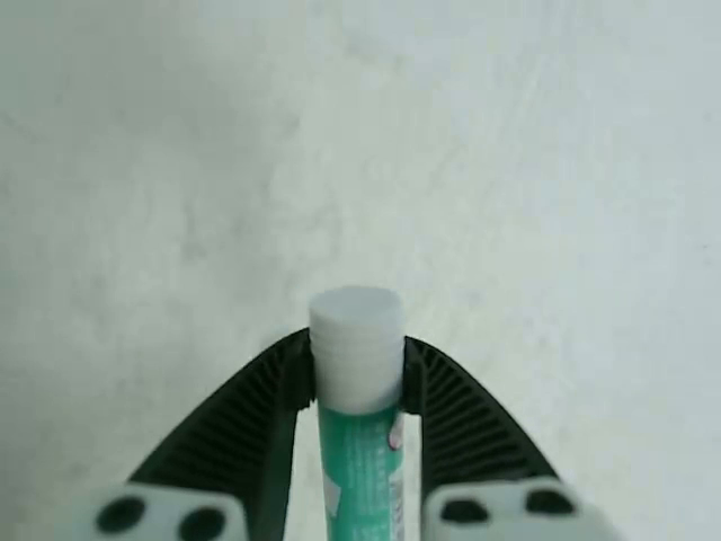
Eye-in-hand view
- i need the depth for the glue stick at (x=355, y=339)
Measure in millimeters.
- approx. 115 mm
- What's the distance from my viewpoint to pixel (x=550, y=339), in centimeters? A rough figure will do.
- approx. 24 cm
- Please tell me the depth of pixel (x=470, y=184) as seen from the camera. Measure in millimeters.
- approx. 222 mm
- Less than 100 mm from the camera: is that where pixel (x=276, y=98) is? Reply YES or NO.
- NO
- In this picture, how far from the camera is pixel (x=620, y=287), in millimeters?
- approx. 236 mm
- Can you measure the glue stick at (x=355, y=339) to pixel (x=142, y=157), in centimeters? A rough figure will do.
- approx. 14 cm
